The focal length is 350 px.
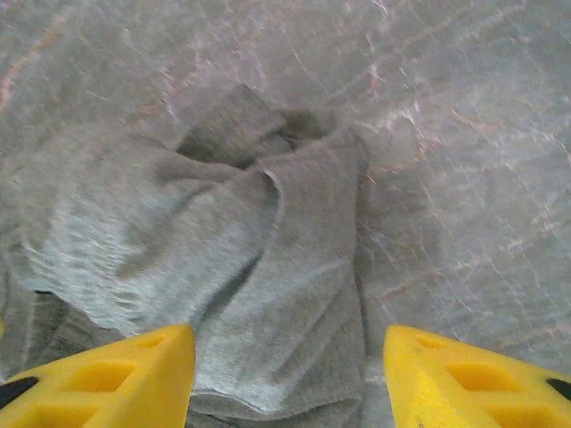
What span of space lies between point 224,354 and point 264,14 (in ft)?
0.643

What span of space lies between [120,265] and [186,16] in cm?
17.9

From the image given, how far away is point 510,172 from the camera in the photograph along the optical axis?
0.593 feet

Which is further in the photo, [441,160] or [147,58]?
[147,58]

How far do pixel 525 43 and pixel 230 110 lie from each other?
0.153 meters

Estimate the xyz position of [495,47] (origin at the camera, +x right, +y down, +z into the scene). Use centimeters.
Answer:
(10.7, -8.5, 17.9)

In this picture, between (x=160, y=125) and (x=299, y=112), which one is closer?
(x=299, y=112)

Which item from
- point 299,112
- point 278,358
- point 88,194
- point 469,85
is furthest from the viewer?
point 299,112

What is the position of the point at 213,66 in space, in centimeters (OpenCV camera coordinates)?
(-4.9, -9.5, 22.7)

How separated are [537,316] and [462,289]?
0.038 meters

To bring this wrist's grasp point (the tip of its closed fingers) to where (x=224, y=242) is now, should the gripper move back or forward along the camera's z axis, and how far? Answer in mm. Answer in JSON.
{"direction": "forward", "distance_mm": 39}

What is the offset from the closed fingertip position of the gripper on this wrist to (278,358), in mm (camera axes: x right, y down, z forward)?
(-5, 32, 66)

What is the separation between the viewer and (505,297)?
18.5 cm

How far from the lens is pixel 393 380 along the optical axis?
86 mm

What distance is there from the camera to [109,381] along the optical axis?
0.072 meters

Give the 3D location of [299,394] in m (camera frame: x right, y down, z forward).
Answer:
(0.005, 0.092, 0.173)

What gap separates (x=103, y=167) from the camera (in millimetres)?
131

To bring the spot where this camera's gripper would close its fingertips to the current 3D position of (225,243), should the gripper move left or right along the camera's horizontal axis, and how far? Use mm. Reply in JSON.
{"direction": "left", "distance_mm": 25}

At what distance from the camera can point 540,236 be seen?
0.585 feet

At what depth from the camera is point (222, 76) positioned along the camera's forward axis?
0.740 feet

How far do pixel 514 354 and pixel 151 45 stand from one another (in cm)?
29.5

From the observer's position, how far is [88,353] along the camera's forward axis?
7.3 cm

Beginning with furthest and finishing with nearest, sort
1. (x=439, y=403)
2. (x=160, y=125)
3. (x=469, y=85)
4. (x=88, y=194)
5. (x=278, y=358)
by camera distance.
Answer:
1. (x=160, y=125)
2. (x=469, y=85)
3. (x=278, y=358)
4. (x=88, y=194)
5. (x=439, y=403)

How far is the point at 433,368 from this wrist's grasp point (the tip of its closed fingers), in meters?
0.038

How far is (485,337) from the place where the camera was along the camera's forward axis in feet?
0.619

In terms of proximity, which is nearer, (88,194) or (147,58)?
(88,194)

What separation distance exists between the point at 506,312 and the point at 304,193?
133 millimetres
